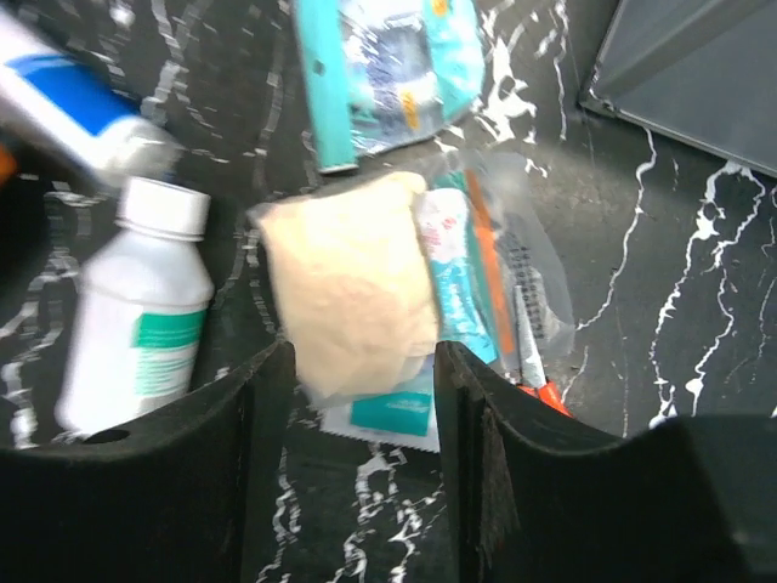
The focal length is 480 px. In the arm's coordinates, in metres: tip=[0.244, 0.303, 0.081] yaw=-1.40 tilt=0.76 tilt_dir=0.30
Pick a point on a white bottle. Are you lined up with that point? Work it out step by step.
White bottle: at (147, 286)
Where the gripper would land if it went straight down: (380, 321)
Offset right in the image ~ -0.082 m
Offset up in the image ~ 0.016 m
Image right, in the arm's axes = (cos(yaw), sin(yaw)) = (cos(-1.40), sin(-1.40)) = (0.170, -0.985)
Image up, in the arm's axes = (-sin(yaw), cos(yaw)) = (0.985, 0.170)
Move = offset right * image right + offset up * image up = -0.082 * (0.170, -0.985) + 0.016 * (0.985, 0.170) = (0.002, 0.083) m
New position = tip + move = (0.244, 0.303) + (0.002, 0.083) = (0.246, 0.386) m
Distance to move = sqrt(0.002**2 + 0.083**2) = 0.083 m
Lined up (within 0.02 m)? 0.083 >= 0.02, so no
